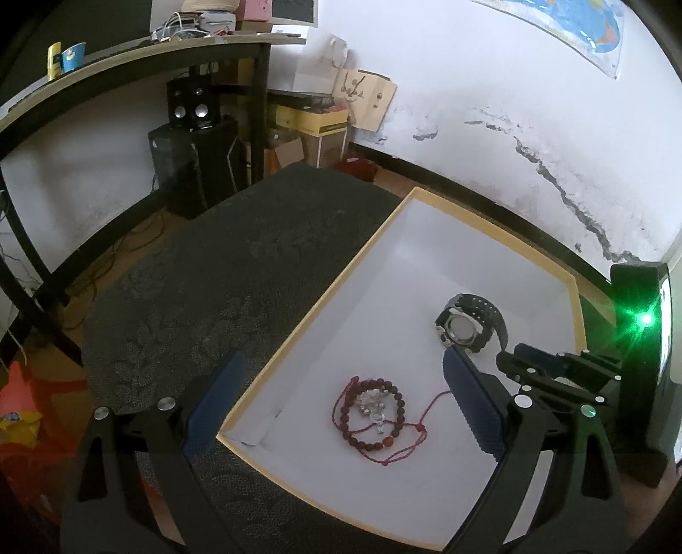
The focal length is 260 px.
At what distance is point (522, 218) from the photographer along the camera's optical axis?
1308 millimetres

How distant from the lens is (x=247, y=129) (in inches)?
33.82

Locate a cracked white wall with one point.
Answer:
(533,128)

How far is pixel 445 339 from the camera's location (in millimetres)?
268

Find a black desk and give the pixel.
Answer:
(128, 64)

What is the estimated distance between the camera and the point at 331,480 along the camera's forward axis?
169 mm

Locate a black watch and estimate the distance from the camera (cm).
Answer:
(471, 328), 24.9 cm

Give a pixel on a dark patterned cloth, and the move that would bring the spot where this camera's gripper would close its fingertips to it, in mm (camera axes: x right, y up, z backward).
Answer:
[205,290], offset (-160, 18, -146)

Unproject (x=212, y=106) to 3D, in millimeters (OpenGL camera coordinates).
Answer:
(-457, 599, -692)

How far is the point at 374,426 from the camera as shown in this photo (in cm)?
20.7

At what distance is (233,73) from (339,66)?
55.3 centimetres

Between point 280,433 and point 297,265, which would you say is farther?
point 297,265

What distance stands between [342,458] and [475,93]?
1.585 metres

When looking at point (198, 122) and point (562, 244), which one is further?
point (562, 244)

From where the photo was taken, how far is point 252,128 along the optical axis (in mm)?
748

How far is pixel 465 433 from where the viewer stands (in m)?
0.207

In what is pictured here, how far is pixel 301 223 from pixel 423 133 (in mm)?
1321

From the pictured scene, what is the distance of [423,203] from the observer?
294 millimetres

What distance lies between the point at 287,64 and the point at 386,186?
86.3 centimetres

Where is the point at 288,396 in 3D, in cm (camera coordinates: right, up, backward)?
(-4.7, -10.6, -21.1)

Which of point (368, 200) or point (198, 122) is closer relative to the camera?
point (368, 200)
